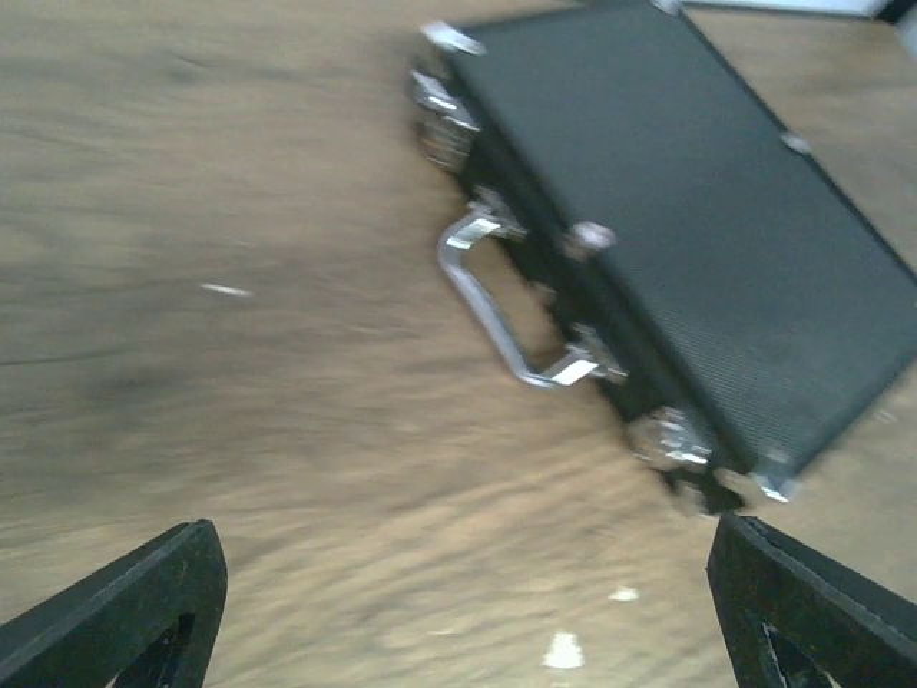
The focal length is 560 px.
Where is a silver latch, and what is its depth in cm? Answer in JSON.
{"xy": [664, 440], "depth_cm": 27.6}
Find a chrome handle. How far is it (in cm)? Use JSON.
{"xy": [479, 225], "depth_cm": 31.3}
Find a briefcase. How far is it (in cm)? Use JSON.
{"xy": [714, 283], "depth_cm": 28.8}
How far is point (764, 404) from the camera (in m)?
0.264
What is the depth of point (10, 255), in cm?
25.5
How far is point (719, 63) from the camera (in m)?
0.374
